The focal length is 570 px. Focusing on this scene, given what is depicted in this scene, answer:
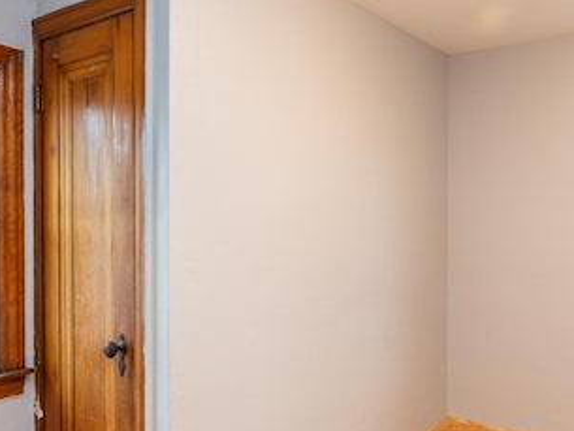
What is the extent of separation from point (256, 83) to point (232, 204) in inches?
19.3

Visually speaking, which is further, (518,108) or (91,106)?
(518,108)

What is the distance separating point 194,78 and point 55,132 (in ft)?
2.43

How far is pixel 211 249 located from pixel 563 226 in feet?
7.08

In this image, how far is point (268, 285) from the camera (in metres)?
2.31

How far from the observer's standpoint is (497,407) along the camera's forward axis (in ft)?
11.1

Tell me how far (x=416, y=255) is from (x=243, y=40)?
169 cm

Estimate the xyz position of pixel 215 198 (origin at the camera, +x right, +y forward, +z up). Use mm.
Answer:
(-250, 2098, 58)

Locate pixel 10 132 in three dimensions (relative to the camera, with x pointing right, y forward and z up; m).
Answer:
(-1.09, 2.42, 0.33)

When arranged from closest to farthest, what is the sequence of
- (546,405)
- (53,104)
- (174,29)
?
(174,29), (53,104), (546,405)

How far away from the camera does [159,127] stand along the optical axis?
6.51ft

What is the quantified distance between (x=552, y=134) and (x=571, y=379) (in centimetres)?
143

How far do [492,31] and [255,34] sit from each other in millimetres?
1587

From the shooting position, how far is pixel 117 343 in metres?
2.09

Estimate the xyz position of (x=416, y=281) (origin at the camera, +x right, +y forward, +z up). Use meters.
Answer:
(0.78, 3.30, -0.39)

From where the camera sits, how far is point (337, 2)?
2.70 m

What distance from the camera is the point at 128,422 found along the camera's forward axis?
6.79ft

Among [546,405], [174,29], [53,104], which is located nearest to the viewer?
[174,29]

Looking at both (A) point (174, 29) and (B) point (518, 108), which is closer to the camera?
(A) point (174, 29)

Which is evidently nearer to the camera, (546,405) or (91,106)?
(91,106)

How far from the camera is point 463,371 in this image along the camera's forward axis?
353cm

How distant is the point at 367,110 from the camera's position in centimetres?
290

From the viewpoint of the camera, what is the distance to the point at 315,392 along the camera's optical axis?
8.36 feet
